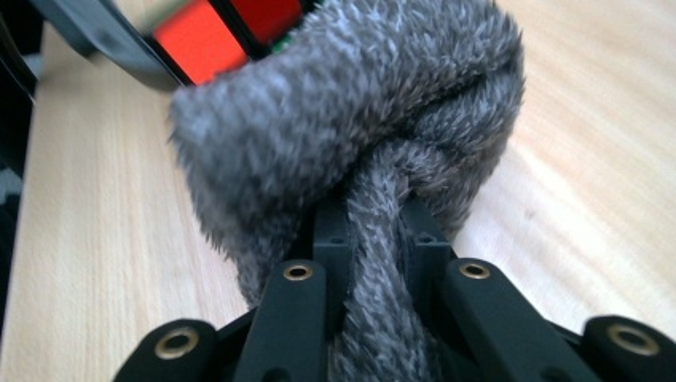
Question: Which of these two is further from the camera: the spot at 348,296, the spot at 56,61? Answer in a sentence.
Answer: The farther one is the spot at 56,61.

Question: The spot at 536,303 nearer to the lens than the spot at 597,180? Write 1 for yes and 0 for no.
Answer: 1

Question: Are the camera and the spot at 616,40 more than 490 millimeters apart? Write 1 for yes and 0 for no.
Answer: 0

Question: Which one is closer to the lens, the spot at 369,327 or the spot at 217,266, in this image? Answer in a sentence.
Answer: I'd say the spot at 369,327.

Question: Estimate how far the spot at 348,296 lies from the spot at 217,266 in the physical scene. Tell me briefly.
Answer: approx 105 millimeters

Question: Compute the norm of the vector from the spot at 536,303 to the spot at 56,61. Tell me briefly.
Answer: About 348 millimeters.

